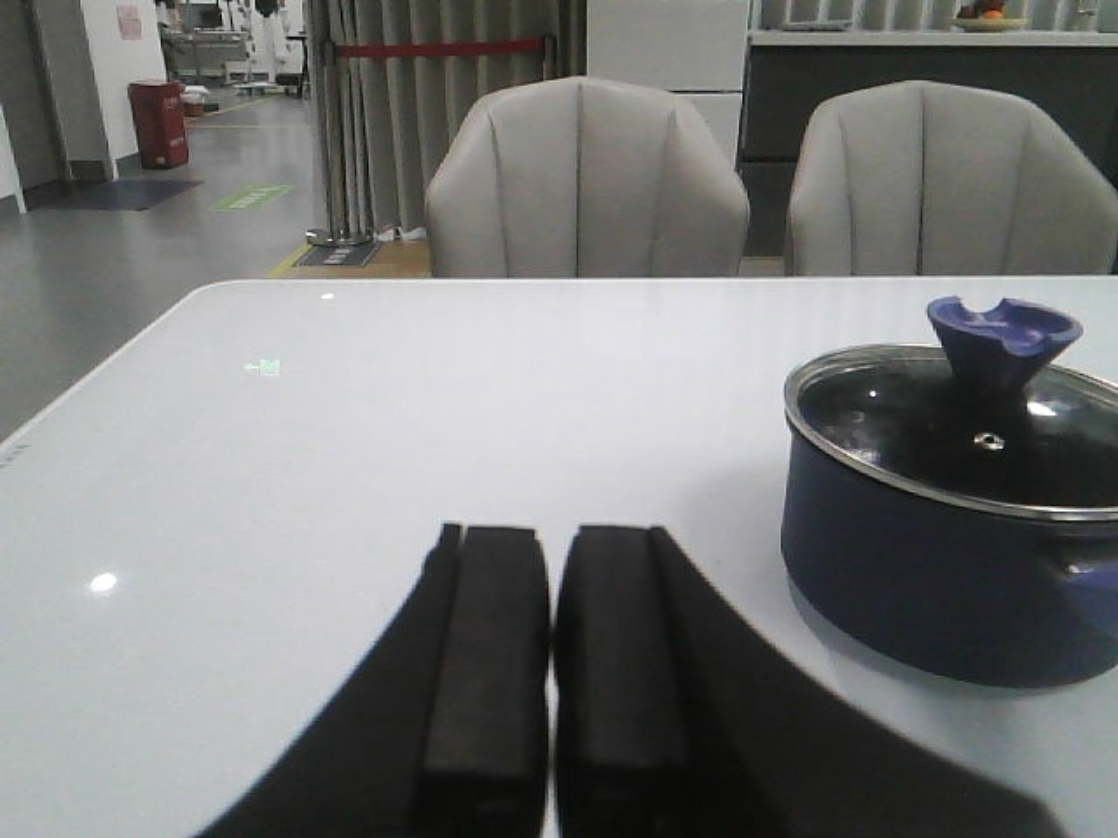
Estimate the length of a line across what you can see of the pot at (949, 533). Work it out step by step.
Actual span: about 16.3 cm
Opposite edges: (949, 297), (949, 676)
Span in pixels = 676 - 297 = 379 px
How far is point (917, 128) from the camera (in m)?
1.33
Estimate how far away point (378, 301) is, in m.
0.84
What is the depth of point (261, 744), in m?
0.33
